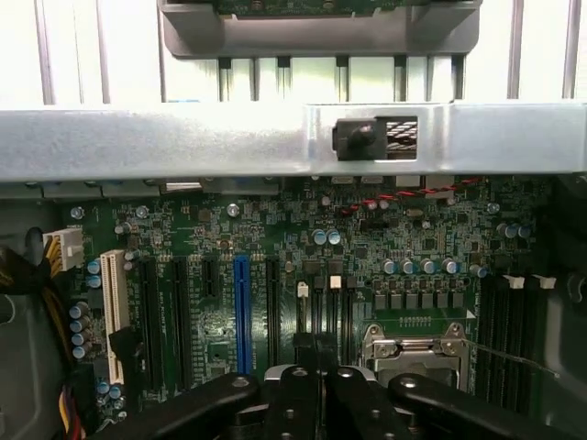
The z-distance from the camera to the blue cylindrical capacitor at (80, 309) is 232 mm.
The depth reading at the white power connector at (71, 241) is 219 mm.
